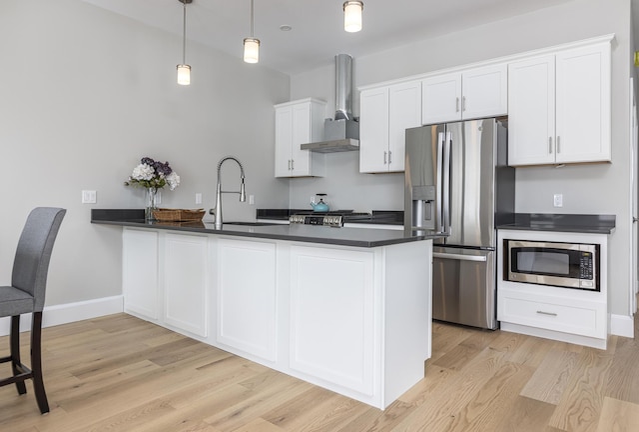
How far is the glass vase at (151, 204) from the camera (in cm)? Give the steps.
Opposite edges: (152, 187), (148, 221)
Physical size ~ 32.1 cm
Size in the image = sqrt((152 - 148)**2 + (221 - 187)**2) = 34 px
Focal length ~ 420 px
Distance = focal length * physical size / size in the image = 420 * 32.1 / 34 = 396.5 cm
